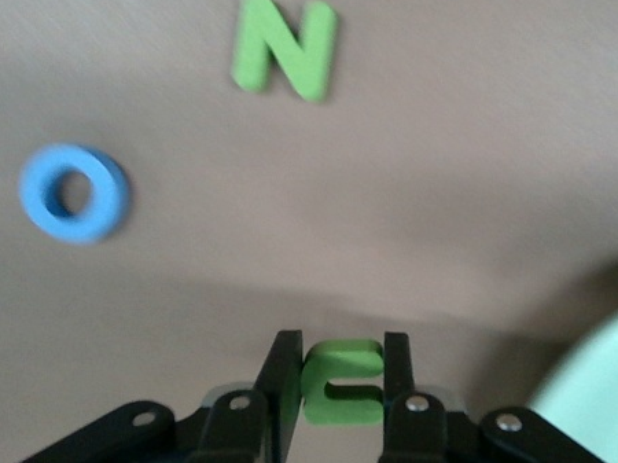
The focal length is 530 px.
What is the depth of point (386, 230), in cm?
18.9
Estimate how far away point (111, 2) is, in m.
0.178
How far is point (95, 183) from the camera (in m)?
0.178
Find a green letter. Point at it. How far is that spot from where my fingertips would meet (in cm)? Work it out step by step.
Where the fingertips would meet: at (341, 379), depth ≈ 16.4 cm
Green letter: at (262, 30), depth ≈ 17.2 cm
Forward = object depth − fingertip depth = 17.2 − 16.4 = 0.8 cm
Right of the fingertips ≈ -2.6 cm
Down from the fingertips ≈ -11.0 cm
Straight-line distance = √(forward² + right² + down²) = √(0.8² + (-2.6)² + (-11.0)²) = 11.3 cm
